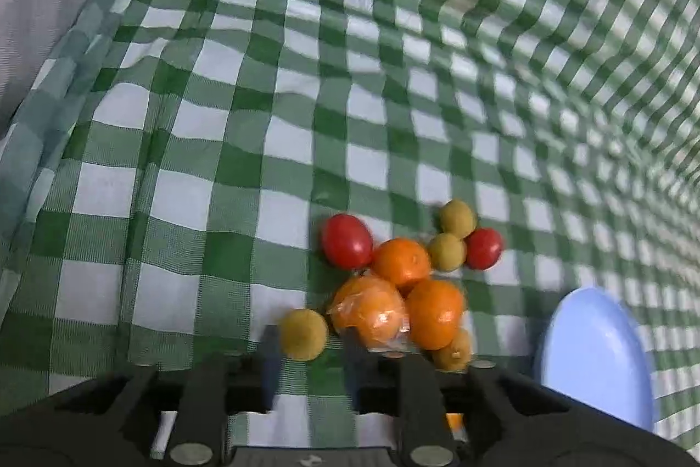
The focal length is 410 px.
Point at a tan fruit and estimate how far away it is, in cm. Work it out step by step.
Position in the image: (445, 250)
Endpoints: (442, 234), (453, 270)
Apparent size = sqrt((453 - 442)**2 + (270 - 234)**2) = 38 px
True size ~ 2.6 cm
Depth = focal length * true size / apparent size = 410 * 2.6 / 38 = 28.1 cm
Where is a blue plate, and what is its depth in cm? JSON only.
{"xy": [592, 356], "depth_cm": 29.0}
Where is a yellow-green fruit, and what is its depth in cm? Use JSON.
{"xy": [457, 218], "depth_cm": 28.5}
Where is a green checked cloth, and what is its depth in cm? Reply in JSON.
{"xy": [537, 46], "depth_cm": 45.7}
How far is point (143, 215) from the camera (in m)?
0.204
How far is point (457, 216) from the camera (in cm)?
28.6
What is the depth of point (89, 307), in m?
0.175
